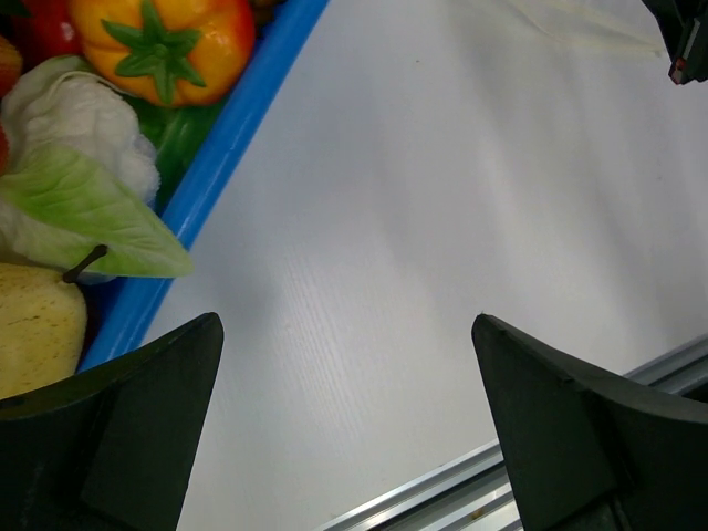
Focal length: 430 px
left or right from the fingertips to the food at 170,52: left
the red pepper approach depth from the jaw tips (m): 0.150
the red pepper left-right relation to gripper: left
